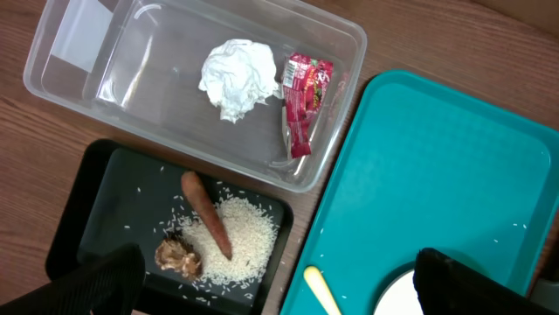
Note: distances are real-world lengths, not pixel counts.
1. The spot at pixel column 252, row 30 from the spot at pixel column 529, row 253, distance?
about 0.488m
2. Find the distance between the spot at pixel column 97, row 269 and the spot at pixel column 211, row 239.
about 0.321m
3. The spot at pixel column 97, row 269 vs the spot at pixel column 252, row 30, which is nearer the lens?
the spot at pixel column 97, row 269
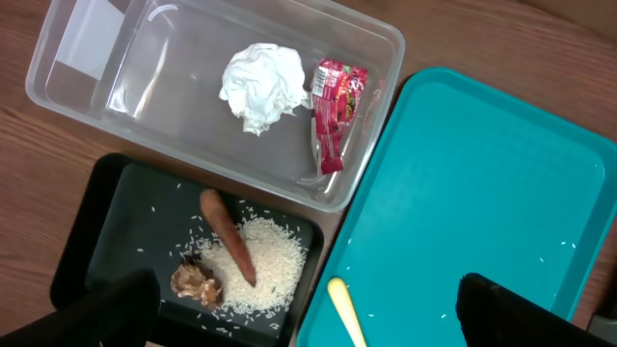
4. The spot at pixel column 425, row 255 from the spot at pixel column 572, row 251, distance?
about 0.192m
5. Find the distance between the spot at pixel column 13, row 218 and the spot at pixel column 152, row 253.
about 0.176m
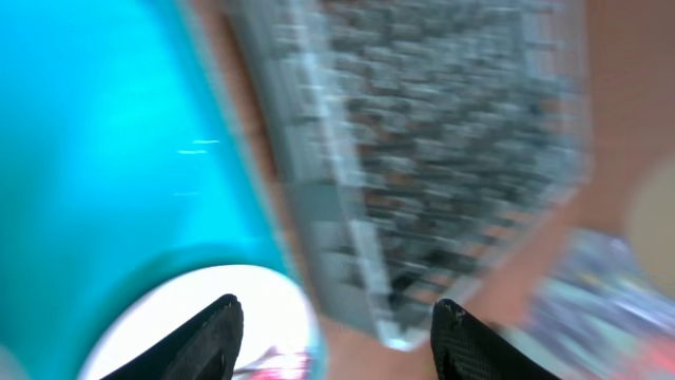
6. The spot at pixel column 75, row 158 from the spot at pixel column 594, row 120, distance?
about 0.895m
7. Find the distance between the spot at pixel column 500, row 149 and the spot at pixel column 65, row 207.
about 0.546m
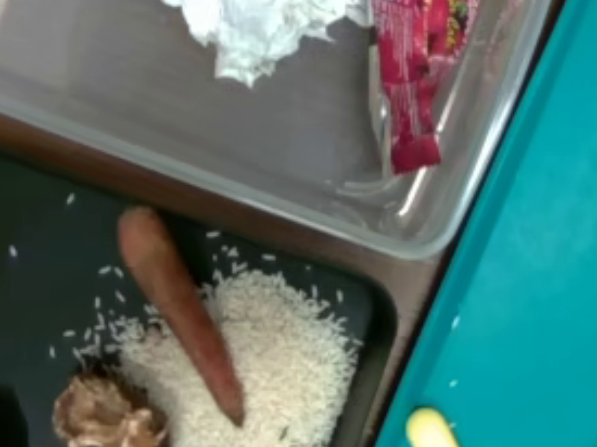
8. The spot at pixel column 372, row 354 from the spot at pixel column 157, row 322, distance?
about 0.118m
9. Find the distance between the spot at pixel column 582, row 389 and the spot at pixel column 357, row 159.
about 0.179m
